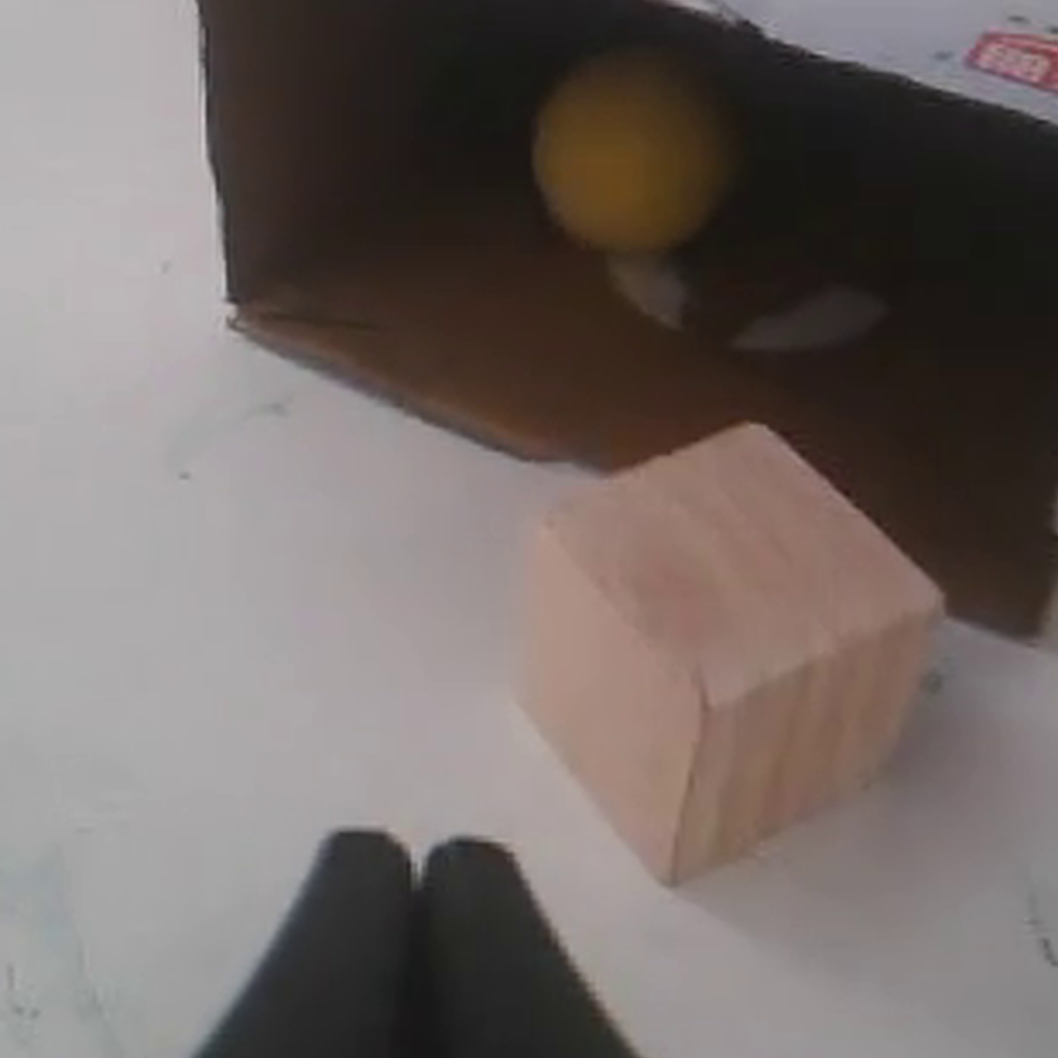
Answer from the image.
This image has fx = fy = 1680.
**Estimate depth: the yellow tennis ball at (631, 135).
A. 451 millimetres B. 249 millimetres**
A.

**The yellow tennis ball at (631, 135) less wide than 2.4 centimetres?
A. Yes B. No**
B.

